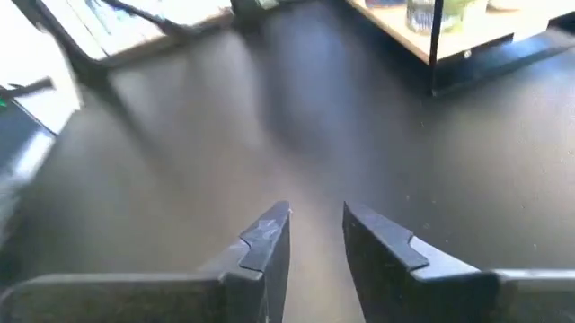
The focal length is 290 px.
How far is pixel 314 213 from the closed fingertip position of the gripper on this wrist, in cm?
14.4

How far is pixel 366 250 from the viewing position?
8.0cm

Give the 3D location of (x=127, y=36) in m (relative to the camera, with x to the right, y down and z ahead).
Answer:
(-0.333, -0.255, 0.582)

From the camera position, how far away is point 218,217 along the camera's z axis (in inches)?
10.65

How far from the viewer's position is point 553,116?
0.851 feet

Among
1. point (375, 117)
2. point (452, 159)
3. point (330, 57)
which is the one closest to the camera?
point (452, 159)

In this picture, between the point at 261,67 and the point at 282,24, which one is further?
the point at 282,24

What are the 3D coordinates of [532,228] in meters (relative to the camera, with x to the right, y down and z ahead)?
(0.168, 0.046, 0.202)

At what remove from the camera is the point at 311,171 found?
0.922 feet

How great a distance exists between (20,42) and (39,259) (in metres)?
0.487

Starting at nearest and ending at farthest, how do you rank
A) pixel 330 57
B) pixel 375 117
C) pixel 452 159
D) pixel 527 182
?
pixel 527 182 < pixel 452 159 < pixel 375 117 < pixel 330 57

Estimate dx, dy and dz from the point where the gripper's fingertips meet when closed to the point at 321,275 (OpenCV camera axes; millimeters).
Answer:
(11, 65, 105)

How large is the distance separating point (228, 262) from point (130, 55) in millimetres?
670

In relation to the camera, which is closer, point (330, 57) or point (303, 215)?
point (303, 215)

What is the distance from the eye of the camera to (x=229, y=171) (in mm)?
306

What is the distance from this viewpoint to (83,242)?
0.289 metres

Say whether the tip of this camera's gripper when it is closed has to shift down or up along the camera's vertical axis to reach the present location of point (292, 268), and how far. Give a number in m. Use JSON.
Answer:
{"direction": "down", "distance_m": 0.063}

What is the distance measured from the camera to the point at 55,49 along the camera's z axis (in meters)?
0.562

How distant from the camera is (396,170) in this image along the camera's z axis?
0.851ft

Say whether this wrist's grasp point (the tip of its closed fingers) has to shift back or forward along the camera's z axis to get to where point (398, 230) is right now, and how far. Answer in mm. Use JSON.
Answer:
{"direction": "back", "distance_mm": 31}

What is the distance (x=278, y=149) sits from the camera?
0.312 m

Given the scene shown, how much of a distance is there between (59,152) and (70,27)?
0.321 metres

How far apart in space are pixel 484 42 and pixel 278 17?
0.375 m

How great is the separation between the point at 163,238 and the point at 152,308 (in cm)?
26.2

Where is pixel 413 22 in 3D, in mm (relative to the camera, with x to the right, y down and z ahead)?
(136, -156, 323)

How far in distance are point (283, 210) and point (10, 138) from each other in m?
0.582
